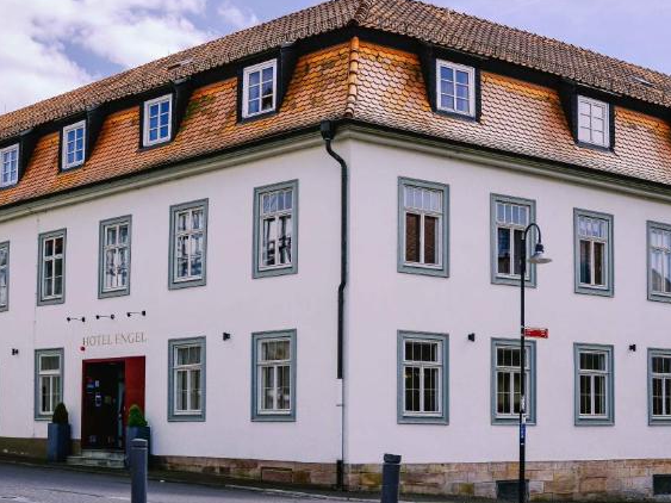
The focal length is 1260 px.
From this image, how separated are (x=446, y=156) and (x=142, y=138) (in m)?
7.70

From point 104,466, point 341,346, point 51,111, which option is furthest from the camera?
point 51,111

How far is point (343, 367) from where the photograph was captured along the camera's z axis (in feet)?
74.1

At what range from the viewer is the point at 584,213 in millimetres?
26891

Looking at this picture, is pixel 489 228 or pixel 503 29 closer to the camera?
pixel 489 228

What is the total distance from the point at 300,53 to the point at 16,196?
408 inches

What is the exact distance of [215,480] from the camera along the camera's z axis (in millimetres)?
24024

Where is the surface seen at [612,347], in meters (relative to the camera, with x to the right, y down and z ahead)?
(6.02, 2.09, 27.09)

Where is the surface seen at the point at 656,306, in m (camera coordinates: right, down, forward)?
(7.31, 1.26, 28.30)

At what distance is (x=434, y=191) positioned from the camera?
24171 mm

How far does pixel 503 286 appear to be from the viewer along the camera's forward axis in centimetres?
2503

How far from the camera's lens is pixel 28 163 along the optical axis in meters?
32.6

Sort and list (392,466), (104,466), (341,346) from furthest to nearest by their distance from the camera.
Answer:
(104,466) > (341,346) > (392,466)

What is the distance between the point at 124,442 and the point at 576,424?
32.6 ft

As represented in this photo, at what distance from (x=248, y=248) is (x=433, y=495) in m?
6.04

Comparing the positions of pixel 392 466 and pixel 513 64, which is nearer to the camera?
pixel 392 466

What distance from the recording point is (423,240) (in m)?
24.0

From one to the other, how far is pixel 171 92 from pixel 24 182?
644cm

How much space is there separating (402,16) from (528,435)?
923 cm

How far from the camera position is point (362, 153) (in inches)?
907

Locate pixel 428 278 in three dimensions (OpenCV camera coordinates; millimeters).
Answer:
(1768, 509, 23812)

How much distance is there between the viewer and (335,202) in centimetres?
2313

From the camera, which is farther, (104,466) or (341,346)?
(104,466)
